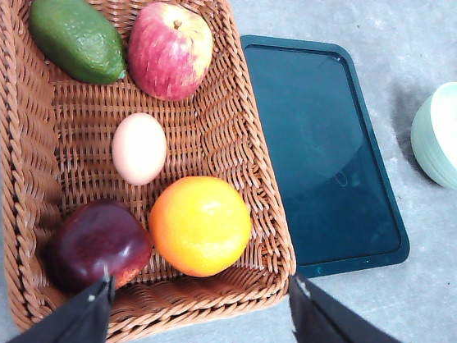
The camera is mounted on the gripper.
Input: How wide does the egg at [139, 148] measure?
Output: approx. 43 mm
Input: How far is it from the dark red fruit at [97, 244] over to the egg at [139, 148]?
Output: approx. 88 mm
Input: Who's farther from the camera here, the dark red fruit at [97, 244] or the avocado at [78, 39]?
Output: the avocado
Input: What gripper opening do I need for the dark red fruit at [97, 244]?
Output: approx. 67 mm
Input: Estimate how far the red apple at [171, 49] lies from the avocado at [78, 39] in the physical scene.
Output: approx. 71 mm
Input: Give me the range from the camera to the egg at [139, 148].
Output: approx. 289 mm
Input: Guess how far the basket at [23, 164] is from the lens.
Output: approx. 243 mm
